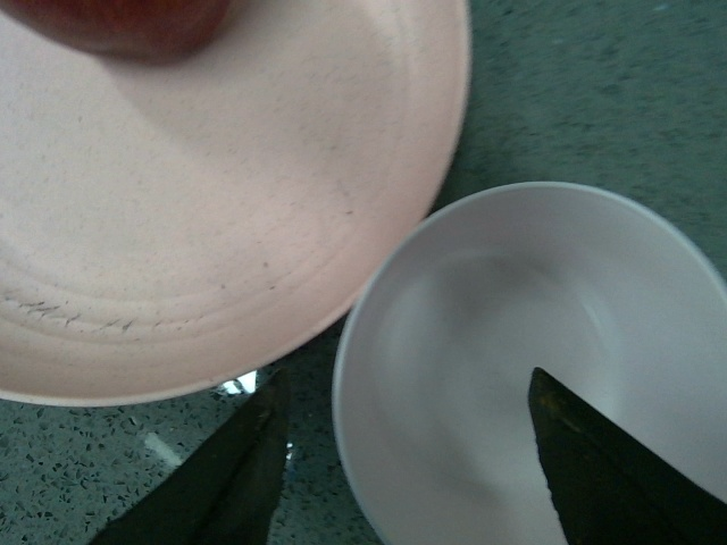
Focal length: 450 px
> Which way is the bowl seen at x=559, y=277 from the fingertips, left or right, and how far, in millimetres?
62mm right or so.
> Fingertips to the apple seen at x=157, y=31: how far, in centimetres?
Distance is 13.3cm.
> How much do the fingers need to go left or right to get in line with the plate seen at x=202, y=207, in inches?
For the plate seen at x=202, y=207: 2.6in left.
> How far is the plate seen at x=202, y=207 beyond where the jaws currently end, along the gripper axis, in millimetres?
About 76mm.
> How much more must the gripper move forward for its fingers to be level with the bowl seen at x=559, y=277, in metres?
Approx. 0.064m.
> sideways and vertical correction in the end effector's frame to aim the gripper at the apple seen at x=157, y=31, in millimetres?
Shift 75mm left and 66mm up.
